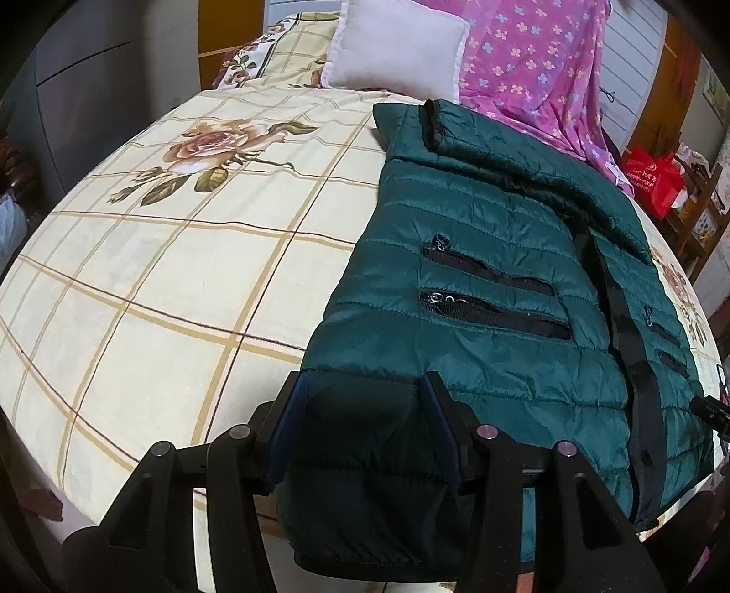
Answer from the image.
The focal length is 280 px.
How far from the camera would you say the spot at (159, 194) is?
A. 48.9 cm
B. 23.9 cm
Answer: B.
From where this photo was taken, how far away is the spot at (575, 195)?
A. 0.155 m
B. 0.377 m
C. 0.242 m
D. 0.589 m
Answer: C.
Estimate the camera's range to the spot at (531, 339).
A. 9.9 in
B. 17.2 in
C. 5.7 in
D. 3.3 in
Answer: C.
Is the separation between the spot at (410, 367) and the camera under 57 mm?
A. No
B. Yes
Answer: A.
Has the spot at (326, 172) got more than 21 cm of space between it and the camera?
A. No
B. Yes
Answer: B.
